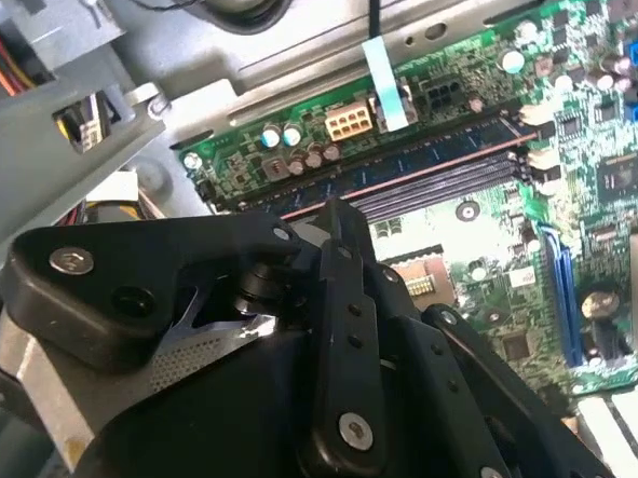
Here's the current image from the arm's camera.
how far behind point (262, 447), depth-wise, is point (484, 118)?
0.119 metres
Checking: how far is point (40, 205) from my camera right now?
0.127 metres
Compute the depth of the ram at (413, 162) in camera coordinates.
0.175 metres
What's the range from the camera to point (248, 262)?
0.106 metres
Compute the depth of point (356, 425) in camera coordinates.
0.064 metres
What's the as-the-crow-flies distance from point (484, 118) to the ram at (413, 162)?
0.038 metres
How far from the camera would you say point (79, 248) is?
0.073 metres
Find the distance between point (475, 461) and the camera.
0.065 metres
